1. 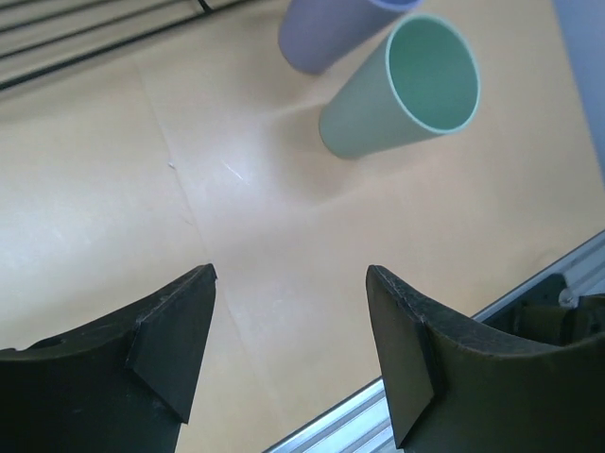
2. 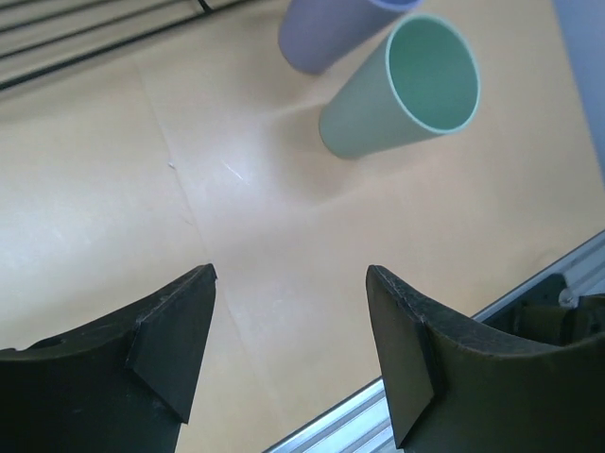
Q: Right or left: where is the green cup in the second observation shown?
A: right
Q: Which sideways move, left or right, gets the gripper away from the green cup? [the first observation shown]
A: left
